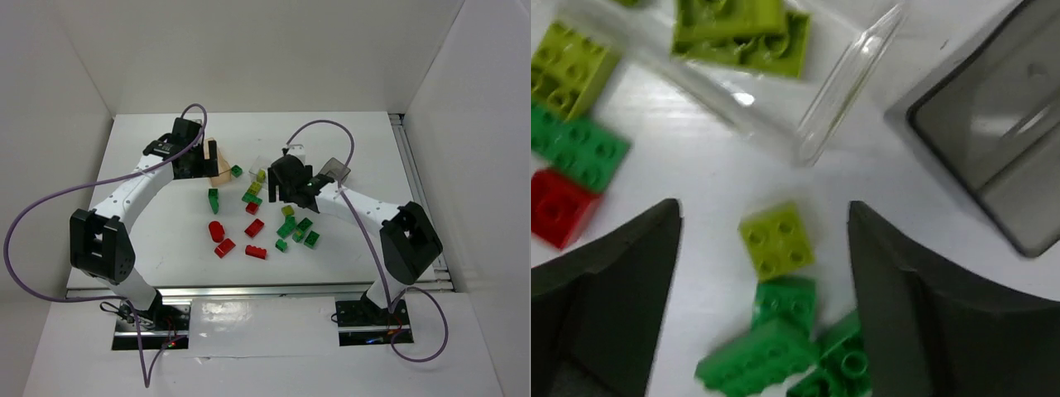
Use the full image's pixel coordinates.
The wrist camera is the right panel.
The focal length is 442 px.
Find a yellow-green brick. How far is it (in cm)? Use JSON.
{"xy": [564, 70], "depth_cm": 21.8}
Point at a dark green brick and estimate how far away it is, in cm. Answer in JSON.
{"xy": [564, 141], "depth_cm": 23.0}
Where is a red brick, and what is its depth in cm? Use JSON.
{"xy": [552, 209], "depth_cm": 22.5}
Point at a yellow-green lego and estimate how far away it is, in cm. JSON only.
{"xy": [780, 240], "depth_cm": 22.4}
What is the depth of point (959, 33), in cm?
22.9
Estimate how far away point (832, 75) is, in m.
0.233
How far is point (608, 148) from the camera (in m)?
0.230
